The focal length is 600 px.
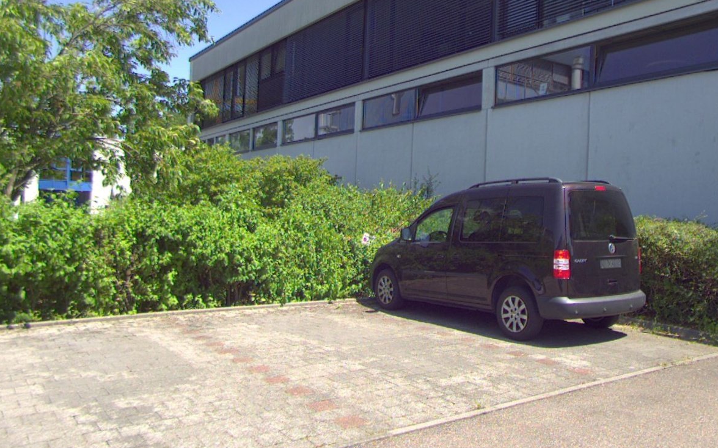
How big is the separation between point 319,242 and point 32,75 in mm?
4675

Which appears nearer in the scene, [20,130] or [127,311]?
[127,311]

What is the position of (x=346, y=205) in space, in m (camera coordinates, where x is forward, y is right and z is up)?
(12.95, -0.26, 0.38)

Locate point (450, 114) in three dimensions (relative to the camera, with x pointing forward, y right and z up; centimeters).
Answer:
(1509, 233, 268)

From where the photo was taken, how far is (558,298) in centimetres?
649

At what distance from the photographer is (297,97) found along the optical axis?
22.2m

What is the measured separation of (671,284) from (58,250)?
783 cm

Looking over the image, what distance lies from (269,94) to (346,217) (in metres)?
13.4

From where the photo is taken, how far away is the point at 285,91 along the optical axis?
23661 mm

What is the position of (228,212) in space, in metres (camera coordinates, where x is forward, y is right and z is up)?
(9.14, -1.93, 0.17)

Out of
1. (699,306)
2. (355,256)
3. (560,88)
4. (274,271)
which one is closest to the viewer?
(699,306)

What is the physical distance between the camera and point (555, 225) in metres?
6.67

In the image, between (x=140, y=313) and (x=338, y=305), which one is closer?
(x=140, y=313)

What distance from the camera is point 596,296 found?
6.64 m

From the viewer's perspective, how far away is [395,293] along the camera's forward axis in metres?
9.03

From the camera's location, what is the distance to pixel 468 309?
347 inches

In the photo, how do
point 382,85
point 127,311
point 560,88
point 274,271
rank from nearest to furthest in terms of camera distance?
point 127,311, point 274,271, point 560,88, point 382,85

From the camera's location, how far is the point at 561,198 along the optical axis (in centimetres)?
658

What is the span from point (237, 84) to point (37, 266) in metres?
21.8

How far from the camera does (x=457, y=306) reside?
905 cm

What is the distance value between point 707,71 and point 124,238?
31.2 ft

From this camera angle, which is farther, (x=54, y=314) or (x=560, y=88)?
(x=560, y=88)

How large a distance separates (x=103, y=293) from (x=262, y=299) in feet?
7.02
